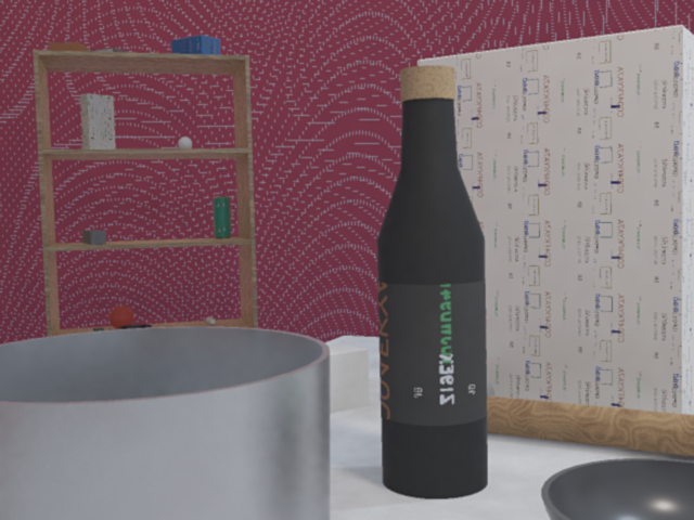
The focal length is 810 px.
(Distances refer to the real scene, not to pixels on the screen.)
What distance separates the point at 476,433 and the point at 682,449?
140mm

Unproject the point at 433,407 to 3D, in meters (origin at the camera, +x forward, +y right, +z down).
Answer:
(0.428, 0.046, 0.078)

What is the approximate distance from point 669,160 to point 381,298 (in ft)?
0.787

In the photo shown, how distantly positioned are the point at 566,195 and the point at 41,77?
6.689 ft

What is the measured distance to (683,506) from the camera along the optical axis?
1.252 feet

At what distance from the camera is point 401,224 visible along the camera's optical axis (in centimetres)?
43.1

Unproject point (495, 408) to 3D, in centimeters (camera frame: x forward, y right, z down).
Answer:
(53.8, 9.8, 9.9)

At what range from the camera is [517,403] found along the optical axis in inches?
21.08

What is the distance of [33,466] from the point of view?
10.51 inches

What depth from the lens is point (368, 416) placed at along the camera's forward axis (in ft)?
1.983

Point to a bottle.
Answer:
[432,307]

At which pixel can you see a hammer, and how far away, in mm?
[591,425], 507 mm

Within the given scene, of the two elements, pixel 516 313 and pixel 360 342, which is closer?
pixel 516 313

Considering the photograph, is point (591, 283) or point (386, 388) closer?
point (386, 388)

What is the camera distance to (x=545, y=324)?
23.65 inches

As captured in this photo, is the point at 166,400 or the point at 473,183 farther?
the point at 473,183

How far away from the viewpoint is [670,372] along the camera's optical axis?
21.85 inches

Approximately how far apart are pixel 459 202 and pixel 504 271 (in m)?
0.197

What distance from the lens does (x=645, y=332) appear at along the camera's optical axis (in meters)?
0.562

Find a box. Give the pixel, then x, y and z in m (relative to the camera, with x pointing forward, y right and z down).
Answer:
(585, 215), at (0.579, 0.170, -0.032)
